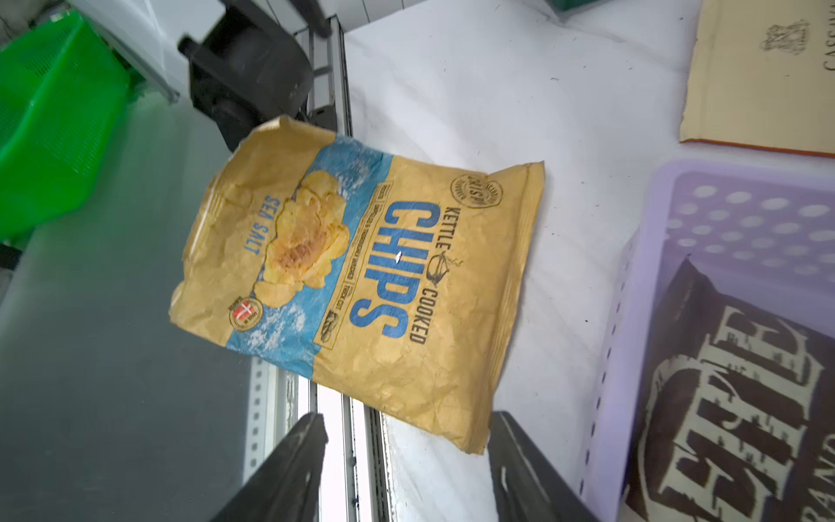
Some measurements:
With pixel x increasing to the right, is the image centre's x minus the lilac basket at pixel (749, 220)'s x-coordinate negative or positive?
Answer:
negative
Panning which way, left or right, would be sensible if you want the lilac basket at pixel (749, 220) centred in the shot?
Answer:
right
